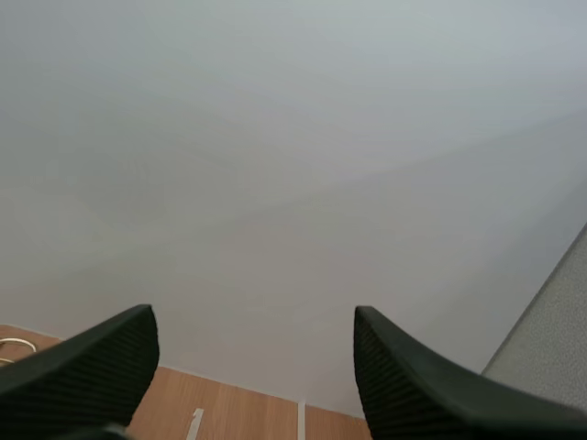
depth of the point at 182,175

Approx. 45.3 centimetres.

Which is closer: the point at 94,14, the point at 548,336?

The point at 94,14.

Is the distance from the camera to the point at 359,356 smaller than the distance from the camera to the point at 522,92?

Yes.

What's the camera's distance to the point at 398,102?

Approx. 41.4 centimetres.

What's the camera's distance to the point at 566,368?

Approx. 45.5 centimetres.

